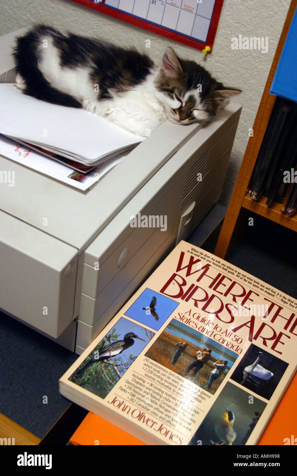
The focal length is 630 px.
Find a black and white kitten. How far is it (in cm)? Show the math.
Pixel: (116, 80)
Opposite edges: (15, 57), (225, 105)
Apparent size = sqrt((225 - 15)**2 + (105 - 57)**2) = 215 px
Physical size ~ 28.0 cm
Distance = focal length * physical size / apparent size = 630 * 28.0 / 215 = 82.0 cm
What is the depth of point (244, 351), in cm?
72.7
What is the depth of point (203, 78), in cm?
81.1
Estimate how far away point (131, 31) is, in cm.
93.4
